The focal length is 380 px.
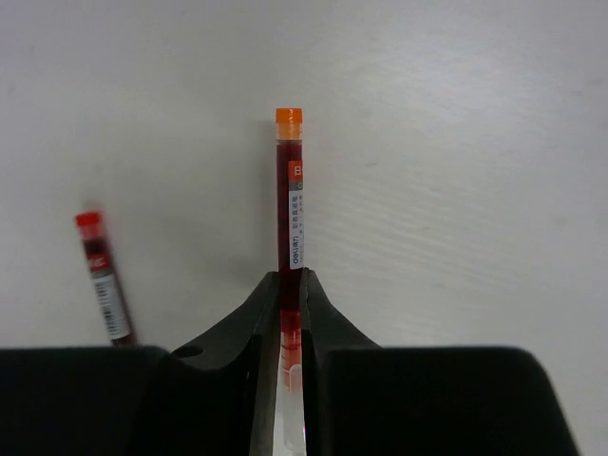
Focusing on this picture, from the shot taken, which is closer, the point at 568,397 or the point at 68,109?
the point at 68,109

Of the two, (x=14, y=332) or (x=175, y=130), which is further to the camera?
(x=14, y=332)

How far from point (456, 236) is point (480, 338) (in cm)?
5.4

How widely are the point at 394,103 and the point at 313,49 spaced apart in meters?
0.040

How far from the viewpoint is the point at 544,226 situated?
16.9 centimetres

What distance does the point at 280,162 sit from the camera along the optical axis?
13.5 centimetres

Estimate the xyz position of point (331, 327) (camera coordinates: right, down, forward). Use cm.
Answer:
(0.6, 2.3, 8.9)

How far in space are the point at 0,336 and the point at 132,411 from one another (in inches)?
8.06

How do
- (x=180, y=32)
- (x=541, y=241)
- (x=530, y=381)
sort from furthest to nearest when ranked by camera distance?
(x=541, y=241)
(x=180, y=32)
(x=530, y=381)

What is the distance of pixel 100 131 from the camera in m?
0.159

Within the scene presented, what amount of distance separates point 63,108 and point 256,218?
0.306ft

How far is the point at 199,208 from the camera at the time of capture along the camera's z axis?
0.167 meters

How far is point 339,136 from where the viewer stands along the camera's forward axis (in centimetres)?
16.0

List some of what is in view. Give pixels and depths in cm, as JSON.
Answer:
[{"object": "red pen", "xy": [289, 191], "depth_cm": 13.4}]

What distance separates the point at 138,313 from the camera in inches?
7.00

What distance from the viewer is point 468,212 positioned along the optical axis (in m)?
0.167

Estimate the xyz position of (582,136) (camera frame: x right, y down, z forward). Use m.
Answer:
(0.120, -0.041, 0.160)

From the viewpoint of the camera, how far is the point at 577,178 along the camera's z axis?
16.4 centimetres
